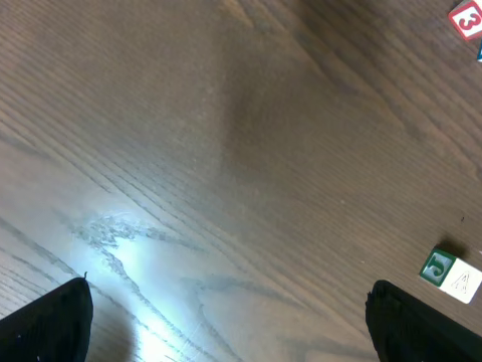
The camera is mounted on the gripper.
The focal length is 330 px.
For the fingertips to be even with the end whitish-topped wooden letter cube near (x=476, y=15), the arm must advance 9 inches.
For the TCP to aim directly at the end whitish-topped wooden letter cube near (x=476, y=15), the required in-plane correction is 8 inches right and 3 inches up.
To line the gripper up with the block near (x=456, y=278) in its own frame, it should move 7 inches right and 5 inches down.
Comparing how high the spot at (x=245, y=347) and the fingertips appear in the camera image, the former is lower.
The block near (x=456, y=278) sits 10 inches from the gripper's fingertips.
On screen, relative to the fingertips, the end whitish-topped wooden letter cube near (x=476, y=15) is higher.
